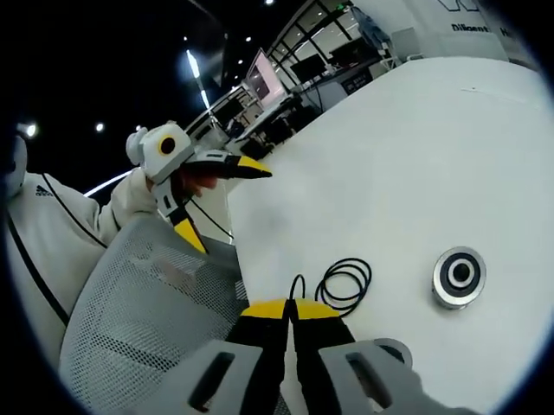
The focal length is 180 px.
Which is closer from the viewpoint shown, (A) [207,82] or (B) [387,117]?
(B) [387,117]

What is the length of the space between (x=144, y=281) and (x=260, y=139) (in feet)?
13.641

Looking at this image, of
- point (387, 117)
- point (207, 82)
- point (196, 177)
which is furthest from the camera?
point (207, 82)

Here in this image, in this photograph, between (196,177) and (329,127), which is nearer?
(196,177)

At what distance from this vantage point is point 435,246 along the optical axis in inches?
4.24

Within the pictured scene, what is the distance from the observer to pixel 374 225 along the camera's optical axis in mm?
164

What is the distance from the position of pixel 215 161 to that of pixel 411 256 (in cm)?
25.4

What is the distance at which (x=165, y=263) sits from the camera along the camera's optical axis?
0.211 m

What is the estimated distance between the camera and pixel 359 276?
0.459ft

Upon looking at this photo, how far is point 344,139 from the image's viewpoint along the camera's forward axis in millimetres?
329

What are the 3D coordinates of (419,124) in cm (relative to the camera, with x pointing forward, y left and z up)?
(21.1, -21.4, 14.0)

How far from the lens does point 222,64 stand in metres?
0.542

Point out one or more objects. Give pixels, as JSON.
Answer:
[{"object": "thin rubber ring", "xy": [298, 277]}]

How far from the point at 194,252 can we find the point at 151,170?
0.143 metres

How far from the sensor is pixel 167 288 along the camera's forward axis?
7.19 inches

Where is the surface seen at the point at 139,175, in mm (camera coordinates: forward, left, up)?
(227, 242, 60)

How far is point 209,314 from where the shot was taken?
18.9 cm

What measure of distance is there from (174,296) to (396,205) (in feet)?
0.900
